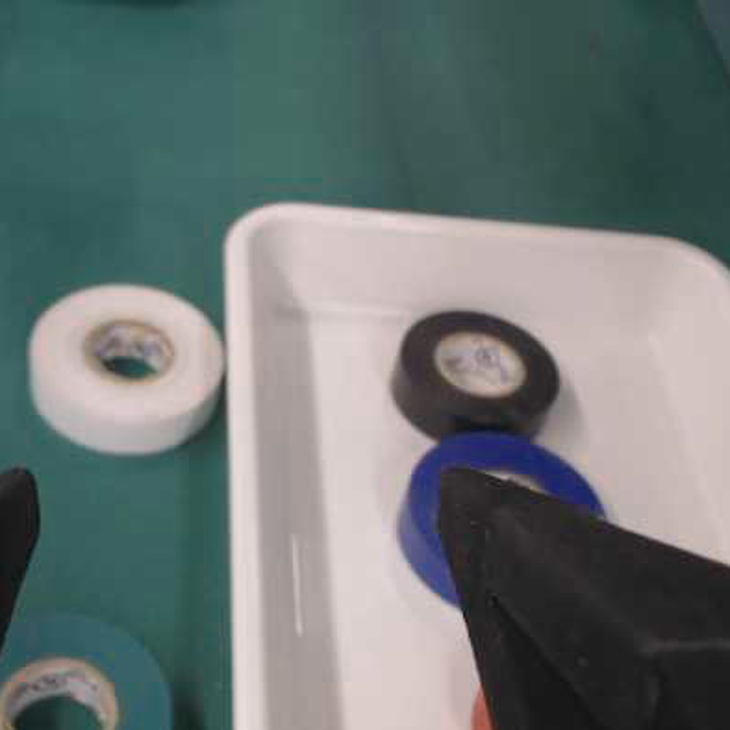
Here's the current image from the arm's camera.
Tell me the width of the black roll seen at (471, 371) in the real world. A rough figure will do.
7 cm
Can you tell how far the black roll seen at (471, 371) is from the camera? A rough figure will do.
50 cm
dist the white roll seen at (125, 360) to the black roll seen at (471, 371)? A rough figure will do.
14 cm
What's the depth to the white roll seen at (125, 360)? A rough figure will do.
49 cm
